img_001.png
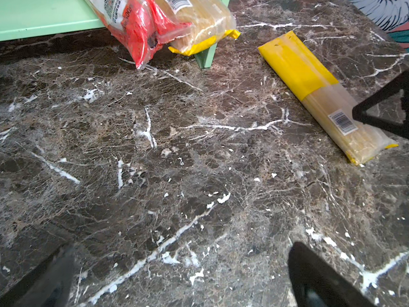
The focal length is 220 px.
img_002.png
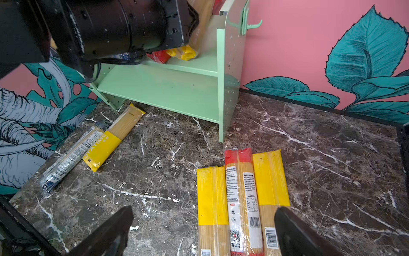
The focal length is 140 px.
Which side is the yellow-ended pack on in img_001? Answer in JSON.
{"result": "right"}

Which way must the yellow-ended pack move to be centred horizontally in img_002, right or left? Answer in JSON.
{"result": "right"}

